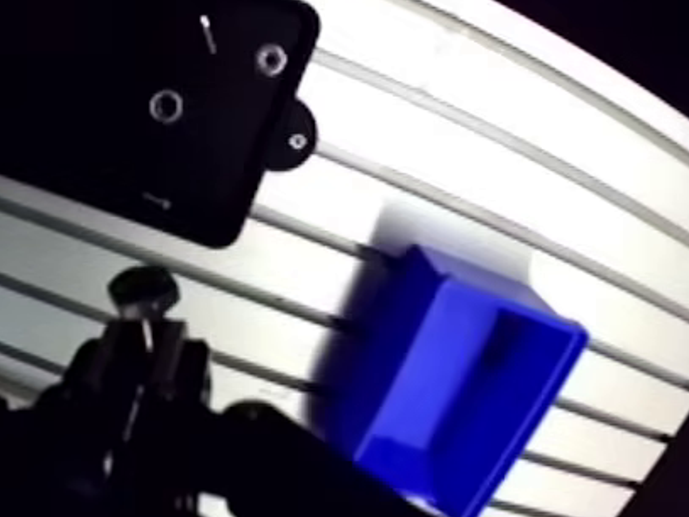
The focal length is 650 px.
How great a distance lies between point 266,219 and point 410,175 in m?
0.09

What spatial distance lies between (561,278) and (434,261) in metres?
0.11

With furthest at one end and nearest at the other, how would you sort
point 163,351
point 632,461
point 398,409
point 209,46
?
point 632,461, point 398,409, point 209,46, point 163,351

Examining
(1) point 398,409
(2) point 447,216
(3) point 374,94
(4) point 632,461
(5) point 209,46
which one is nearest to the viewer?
(5) point 209,46

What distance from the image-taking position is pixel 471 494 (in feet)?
1.30

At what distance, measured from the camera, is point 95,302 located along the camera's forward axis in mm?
388

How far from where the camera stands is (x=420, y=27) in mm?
357

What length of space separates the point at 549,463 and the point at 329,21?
36.6 cm

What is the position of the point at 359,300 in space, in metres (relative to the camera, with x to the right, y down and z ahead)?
(0.010, 0.027, 0.410)

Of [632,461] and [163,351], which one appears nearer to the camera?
[163,351]

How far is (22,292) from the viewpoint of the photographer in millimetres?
382

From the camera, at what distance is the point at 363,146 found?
14.83 inches

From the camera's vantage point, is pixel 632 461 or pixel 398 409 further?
pixel 632 461

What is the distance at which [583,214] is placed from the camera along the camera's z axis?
408 mm

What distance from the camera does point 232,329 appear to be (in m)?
0.41

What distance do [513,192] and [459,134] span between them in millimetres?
52

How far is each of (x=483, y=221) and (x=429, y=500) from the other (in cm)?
19.4

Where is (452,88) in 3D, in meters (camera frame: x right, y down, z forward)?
(0.065, -0.099, 0.371)

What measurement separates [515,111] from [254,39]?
16.0cm

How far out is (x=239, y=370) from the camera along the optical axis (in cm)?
42.0

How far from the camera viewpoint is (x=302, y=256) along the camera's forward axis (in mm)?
396

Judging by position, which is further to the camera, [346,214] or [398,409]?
[398,409]

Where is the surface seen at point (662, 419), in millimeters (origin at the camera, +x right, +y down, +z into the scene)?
(266, 128, 479)
